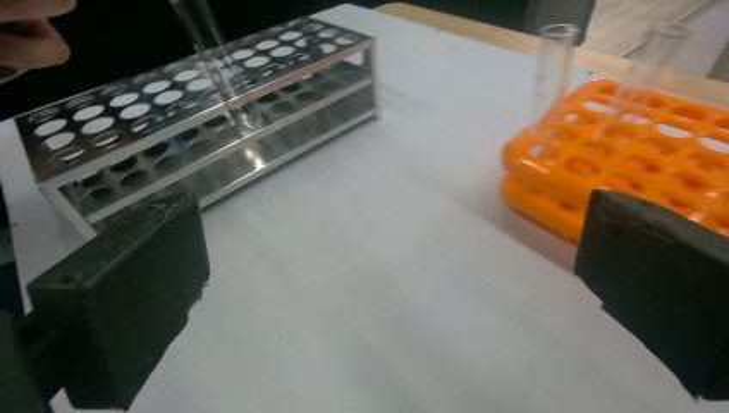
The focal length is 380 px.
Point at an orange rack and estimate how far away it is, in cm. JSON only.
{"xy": [652, 155], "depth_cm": 20.5}
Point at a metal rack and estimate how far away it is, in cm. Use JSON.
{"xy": [138, 141], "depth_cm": 21.9}
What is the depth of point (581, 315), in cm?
19.5
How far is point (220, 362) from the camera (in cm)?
19.3
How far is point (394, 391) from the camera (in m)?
0.176
